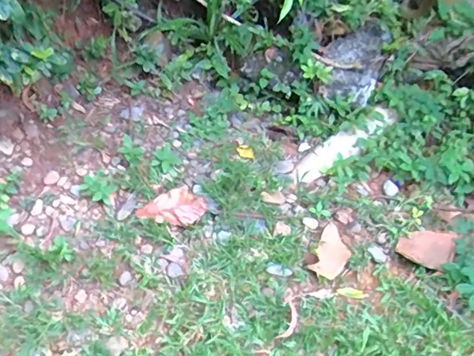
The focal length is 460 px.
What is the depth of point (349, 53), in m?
1.217
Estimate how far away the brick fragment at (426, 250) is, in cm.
106.4
